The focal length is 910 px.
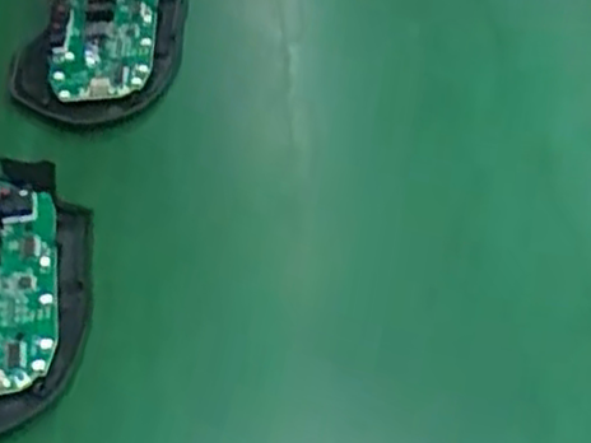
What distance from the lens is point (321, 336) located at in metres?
0.71

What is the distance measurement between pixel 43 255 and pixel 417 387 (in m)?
0.37

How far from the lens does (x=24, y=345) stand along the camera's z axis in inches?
12.12

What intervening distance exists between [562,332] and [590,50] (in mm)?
192

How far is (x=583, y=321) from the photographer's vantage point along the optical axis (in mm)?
526

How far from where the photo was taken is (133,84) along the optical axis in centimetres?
41.1

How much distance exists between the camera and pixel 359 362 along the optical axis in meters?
0.68

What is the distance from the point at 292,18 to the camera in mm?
1112

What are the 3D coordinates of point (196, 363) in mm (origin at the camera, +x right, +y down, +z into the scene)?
(-84, 121, 770)

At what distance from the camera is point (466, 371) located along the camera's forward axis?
2.035ft

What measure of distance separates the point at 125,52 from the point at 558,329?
303 millimetres

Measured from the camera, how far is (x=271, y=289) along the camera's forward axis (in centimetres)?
73.0

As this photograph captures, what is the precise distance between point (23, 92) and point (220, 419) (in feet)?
1.34

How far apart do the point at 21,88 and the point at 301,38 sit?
2.435 ft

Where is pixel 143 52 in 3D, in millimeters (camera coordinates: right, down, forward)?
(-71, -79, 426)

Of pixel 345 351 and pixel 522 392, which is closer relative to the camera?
pixel 522 392

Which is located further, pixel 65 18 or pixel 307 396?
pixel 307 396

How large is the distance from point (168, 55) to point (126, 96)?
3.6 centimetres

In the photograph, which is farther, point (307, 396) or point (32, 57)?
point (307, 396)

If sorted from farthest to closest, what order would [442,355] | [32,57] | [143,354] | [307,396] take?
[143,354] > [307,396] > [442,355] > [32,57]

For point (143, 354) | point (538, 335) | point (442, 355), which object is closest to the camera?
point (538, 335)

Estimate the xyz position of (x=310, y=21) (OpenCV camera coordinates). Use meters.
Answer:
(0.018, -0.241, 1.100)

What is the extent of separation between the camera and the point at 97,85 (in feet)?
1.34
